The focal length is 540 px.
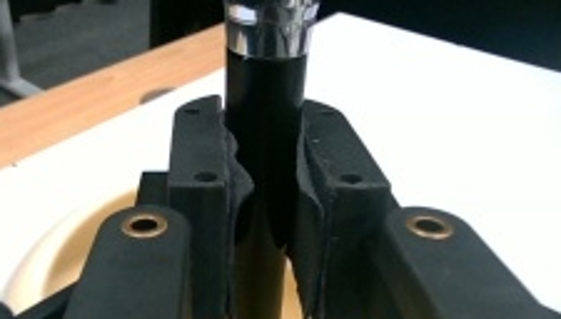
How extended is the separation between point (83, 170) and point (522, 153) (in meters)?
0.286

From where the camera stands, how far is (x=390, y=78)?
46.4cm

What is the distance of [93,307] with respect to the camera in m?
0.059

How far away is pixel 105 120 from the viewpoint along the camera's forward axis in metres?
0.388

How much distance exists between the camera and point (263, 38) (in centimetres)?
9.0

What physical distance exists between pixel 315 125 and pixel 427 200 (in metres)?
0.232

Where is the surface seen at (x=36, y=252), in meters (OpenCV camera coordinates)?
(-0.054, 0.021, 0.113)

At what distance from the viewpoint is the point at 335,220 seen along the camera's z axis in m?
0.084

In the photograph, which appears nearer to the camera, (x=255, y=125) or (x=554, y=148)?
(x=255, y=125)

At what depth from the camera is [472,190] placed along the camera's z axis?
13.23 inches

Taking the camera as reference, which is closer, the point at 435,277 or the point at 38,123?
the point at 435,277

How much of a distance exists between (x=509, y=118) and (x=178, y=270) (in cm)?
40.4

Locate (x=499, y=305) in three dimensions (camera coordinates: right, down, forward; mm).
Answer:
(25, 17, 64)

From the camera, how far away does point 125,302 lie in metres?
0.060

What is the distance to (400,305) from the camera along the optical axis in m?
0.074

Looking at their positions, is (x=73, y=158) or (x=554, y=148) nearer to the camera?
(x=73, y=158)

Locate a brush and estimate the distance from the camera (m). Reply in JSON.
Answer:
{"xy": [263, 105], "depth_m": 0.097}

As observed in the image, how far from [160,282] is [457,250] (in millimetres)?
39
